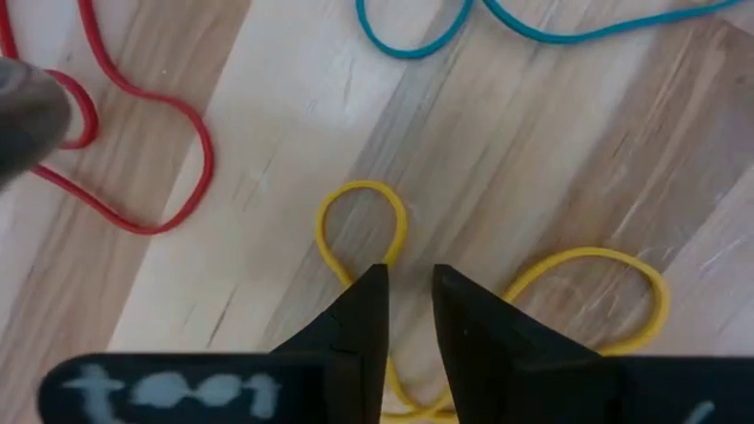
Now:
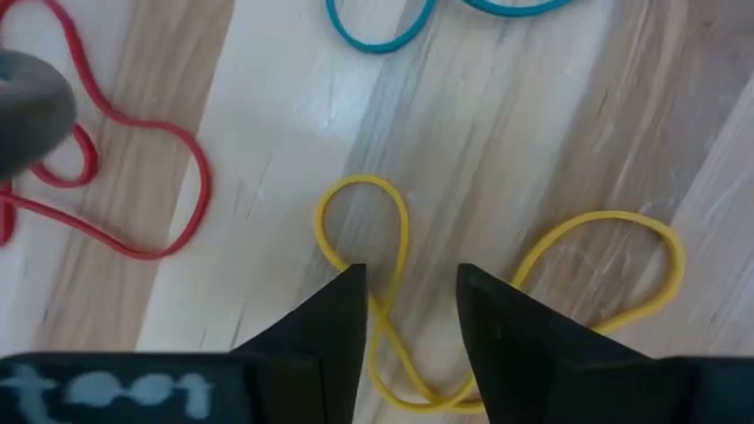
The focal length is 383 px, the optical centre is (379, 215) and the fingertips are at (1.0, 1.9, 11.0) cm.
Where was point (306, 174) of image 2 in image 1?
[312, 171]
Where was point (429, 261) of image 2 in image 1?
[422, 274]
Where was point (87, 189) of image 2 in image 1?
[84, 153]
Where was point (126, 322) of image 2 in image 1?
[111, 293]
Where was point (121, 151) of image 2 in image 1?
[124, 119]
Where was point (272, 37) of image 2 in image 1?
[294, 28]
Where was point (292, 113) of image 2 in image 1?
[305, 108]
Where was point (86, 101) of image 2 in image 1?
[92, 64]
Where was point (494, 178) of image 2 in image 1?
[500, 201]
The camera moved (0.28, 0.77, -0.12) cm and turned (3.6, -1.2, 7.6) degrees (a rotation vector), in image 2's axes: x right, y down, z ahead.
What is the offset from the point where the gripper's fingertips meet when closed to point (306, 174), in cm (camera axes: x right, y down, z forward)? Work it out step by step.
Same point in image 1: (312, 171)
Lens distortion: small
Without the rotation = (312, 171) rotated by (-3.6, 1.2, -7.6) degrees = (317, 204)
Disparity in y = 204 - 174 = 30 px
Pixels from centre = 204 - 215 = -11 px
Depth = (focal length * move down - pixels from centre * move ahead) / disparity = (383 * 0.77 - (-11) * (-0.12)) / 30 = (294.91 - 1.32) / 30 = 293.59 / 30 = 9.8 cm
Right of the camera = (x - centre x) * depth / focal length = (306 - 379) * 9.8 / 383 = -1.9 cm
Down from the camera = (y - centre y) * depth / focal length = (174 - 215) * 9.8 / 383 = -1.0 cm
Offset = (right, down, depth) - fingertips = (-1.9, -1.0, 9.8) - (1.0, 1.9, 11.0) = (-2.9, -2.9, -1.2) cm
Between the fingers? no
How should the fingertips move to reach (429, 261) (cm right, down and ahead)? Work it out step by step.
Same point in image 1: (422, 274)
Lens distortion: small
Without the rotation = (422, 274) rotated by (-3.6, 1.2, -7.6) degrees = (440, 292)
Disparity in y = 292 - 261 = 31 px
Pixels from centre = 292 - 215 = 77 px
Depth = (focal length * move down - pixels from centre * move ahead) / disparity = (383 * 0.77 - 77 * (-0.12)) / 31 = (294.91 - (-9.24)) / 31 = 304.15 / 31 = 9.8 cm
Right of the camera = (x - centre x) * depth / focal length = (429 - 379) * 9.8 / 383 = 1.3 cm
Down from the camera = (y - centre y) * depth / focal length = (261 - 215) * 9.8 / 383 = 1.2 cm
Offset = (right, down, depth) - fingertips = (1.3, 1.2, 9.8) - (1.0, 1.9, 11.0) = (0.3, -0.7, -1.2) cm
Between the fingers? maybe
